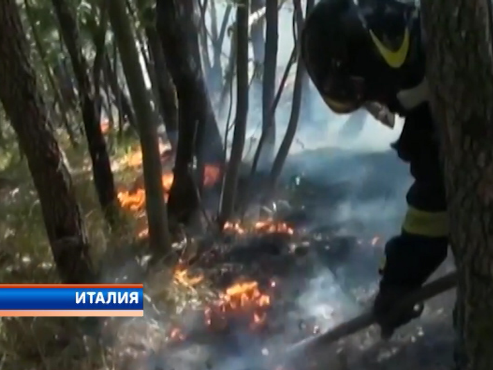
Quick sanity check: the hand tool handle more than 21 feet out from the camera? Return a boolean.
False

Quick sanity check: the firefighter's glove more than 26 feet out from the camera? Return a boolean.
False

Quick sanity check: the surface at [300, 255] more than 30 feet out from the camera? Return a boolean.
False

Quick sanity check: the helmet visor more than 5 feet out from the camera? Return a boolean.
True

Quick sanity check: the surface at [334, 128] more than 31 feet out from the camera? Return a boolean.
False

